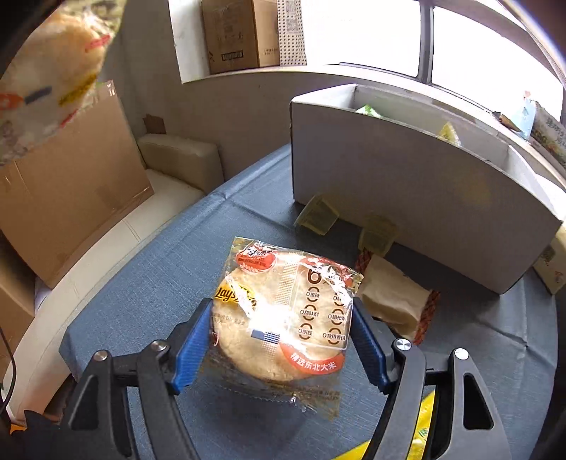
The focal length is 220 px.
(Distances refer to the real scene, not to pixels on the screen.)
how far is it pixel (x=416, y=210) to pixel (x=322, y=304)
5.3 inches
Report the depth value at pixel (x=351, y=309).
4.1 inches
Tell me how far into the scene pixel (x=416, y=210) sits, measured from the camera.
6.5 inches
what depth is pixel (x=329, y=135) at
6.7 inches
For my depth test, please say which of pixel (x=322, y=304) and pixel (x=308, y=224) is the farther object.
Pixel (x=308, y=224)
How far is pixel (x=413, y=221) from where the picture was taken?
6.9 inches
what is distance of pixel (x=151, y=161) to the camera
35.4 inches
